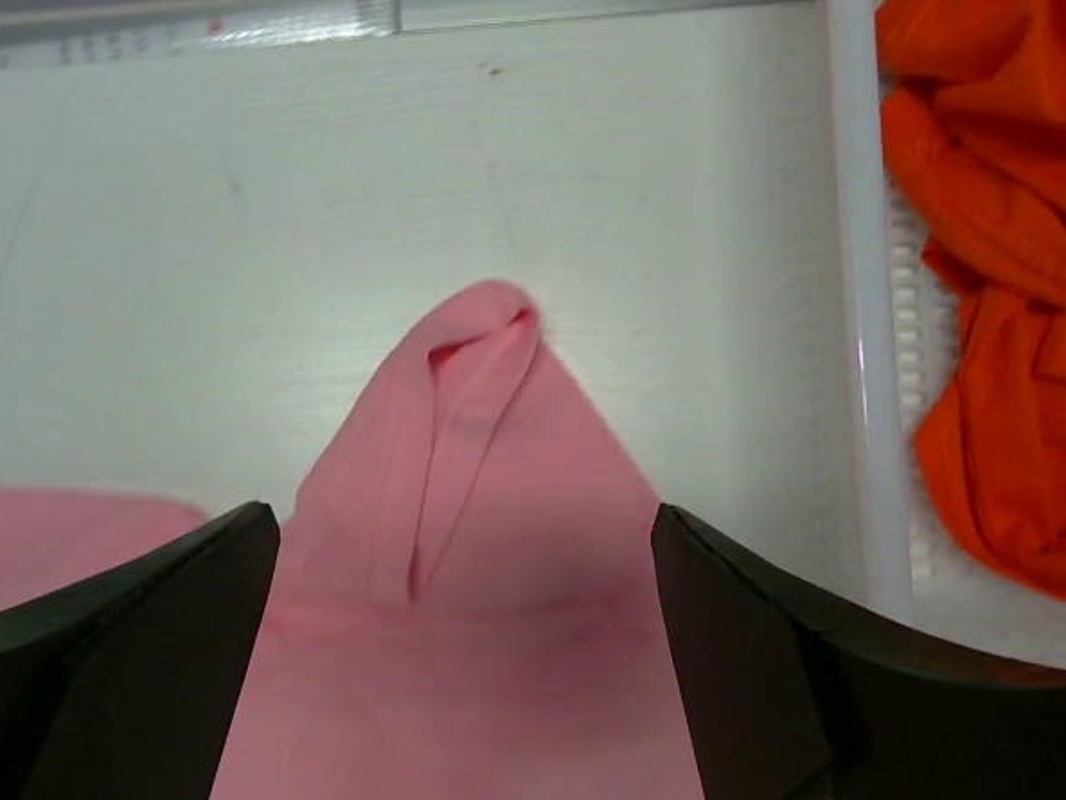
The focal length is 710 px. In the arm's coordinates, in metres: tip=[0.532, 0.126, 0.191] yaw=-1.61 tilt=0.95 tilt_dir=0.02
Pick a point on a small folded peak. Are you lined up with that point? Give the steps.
Small folded peak: at (475, 405)
Where the gripper would land, going straight down: (506, 501)
Gap right in the picture ~ -0.015 m
Gap up in the picture ~ 0.042 m
Picture right, in the arm's axes = (cos(yaw), sin(yaw)) = (cos(-1.61), sin(-1.61)) = (-0.039, -0.999)
Picture up, in the arm's axes = (-sin(yaw), cos(yaw)) = (0.999, -0.039)
Move = gap right * picture right + gap up * picture up = -0.015 * (-0.039, -0.999) + 0.042 * (0.999, -0.039) = (0.043, 0.013) m
Target = tip + move = (0.532, 0.126) + (0.043, 0.013) = (0.575, 0.139) m
Distance to move = sqrt(0.043**2 + 0.013**2) = 0.045 m
Lined up (within 0.02 m)? 0.045 >= 0.02, so no
